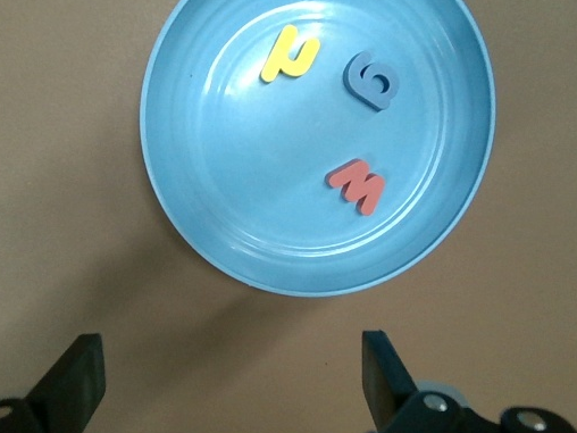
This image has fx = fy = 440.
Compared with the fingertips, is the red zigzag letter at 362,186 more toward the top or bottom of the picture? Top.
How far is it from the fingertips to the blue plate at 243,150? About 11.7cm.
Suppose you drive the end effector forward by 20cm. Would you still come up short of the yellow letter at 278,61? No.
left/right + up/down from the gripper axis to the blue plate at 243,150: Right: 0.1cm and up: 6.5cm.
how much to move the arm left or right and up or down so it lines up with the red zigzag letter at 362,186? Right: 7.2cm and up: 4.3cm.
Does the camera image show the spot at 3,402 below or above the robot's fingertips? Below.
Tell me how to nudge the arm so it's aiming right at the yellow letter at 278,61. Right: 2.1cm and up: 11.4cm.
